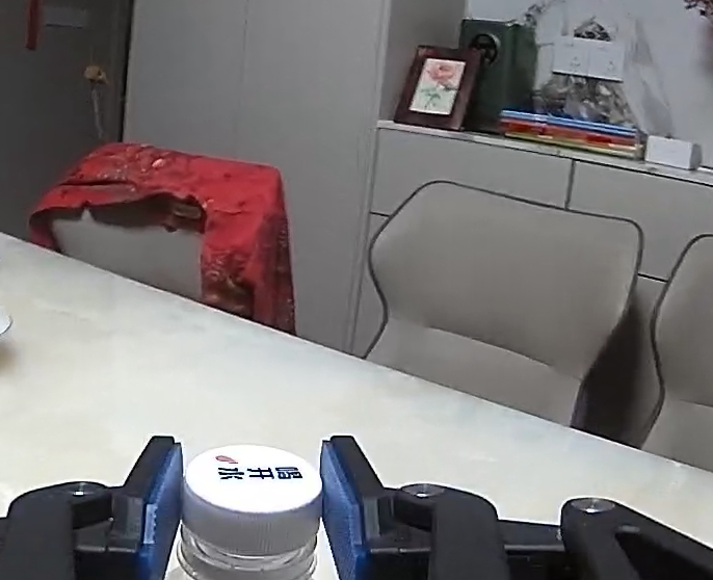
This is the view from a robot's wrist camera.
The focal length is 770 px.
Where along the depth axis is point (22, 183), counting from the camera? 3.477 meters
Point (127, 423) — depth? 0.579 meters
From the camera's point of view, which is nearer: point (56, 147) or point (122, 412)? point (122, 412)
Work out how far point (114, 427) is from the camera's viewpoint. 0.570 meters
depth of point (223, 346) 0.768 meters
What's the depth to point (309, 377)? 0.737 meters
